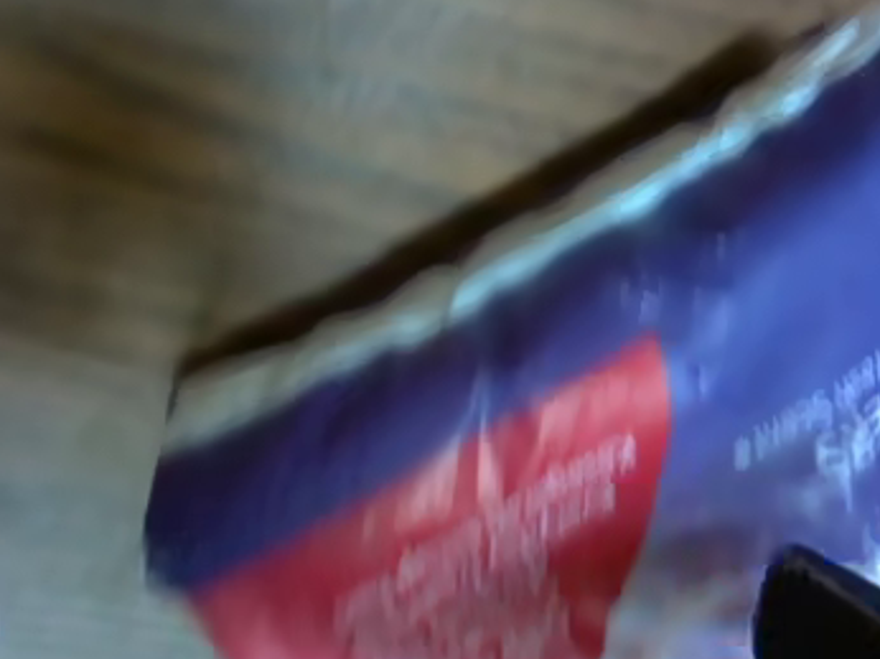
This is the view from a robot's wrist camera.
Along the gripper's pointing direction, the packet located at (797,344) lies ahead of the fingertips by 0.020 meters.
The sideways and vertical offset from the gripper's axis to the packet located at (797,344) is 0.054 meters right and 0.021 meters up.
